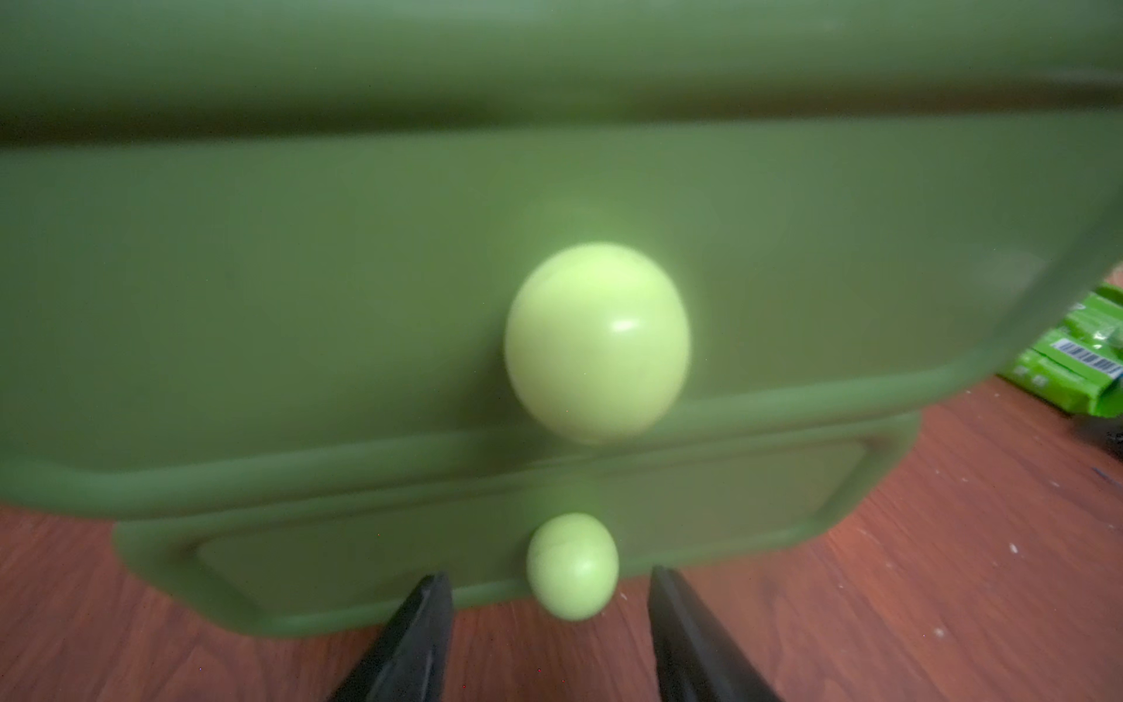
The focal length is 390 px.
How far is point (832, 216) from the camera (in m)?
0.057
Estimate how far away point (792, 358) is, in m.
0.072
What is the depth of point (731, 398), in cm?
7.5
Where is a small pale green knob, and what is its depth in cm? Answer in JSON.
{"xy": [571, 554], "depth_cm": 8.5}
